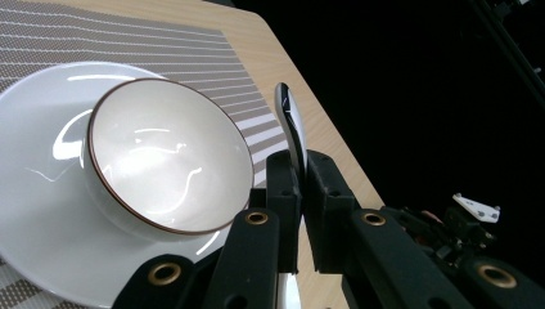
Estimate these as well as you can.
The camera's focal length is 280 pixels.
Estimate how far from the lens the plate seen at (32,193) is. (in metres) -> The depth is 0.172 metres.
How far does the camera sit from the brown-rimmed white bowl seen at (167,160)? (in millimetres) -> It's about 228 millimetres away.
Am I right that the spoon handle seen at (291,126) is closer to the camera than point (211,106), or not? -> Yes.
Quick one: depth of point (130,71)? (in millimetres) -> That's 252 millimetres.
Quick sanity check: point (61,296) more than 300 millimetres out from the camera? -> No.
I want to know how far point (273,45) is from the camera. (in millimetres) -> Close to 530 millimetres.
